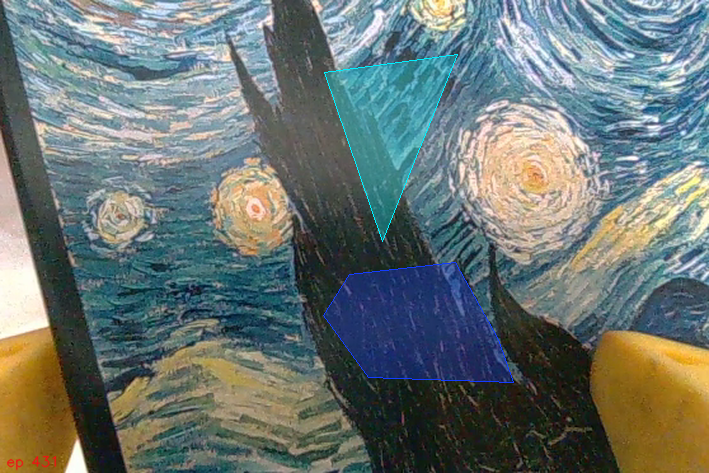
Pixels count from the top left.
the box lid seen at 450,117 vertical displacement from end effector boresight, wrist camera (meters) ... up: 0.04
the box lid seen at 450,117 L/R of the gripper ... right
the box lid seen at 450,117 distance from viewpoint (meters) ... 0.10
